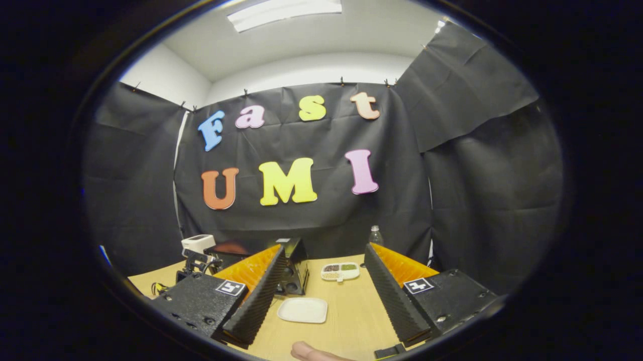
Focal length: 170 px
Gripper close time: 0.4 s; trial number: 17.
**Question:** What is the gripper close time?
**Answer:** The gripper close time is 0.4 s.

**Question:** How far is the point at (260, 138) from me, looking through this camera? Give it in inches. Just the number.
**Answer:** 37.8

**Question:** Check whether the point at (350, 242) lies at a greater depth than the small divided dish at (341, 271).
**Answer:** Yes

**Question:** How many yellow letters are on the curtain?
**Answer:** There are two yellow letters on the curtain.

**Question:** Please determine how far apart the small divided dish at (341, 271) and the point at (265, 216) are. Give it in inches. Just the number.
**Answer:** 22.4

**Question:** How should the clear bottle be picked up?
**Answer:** Grip it gently around its body and keep it upright so it doesn't tip or get crushed.

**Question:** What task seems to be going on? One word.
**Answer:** Manipulation

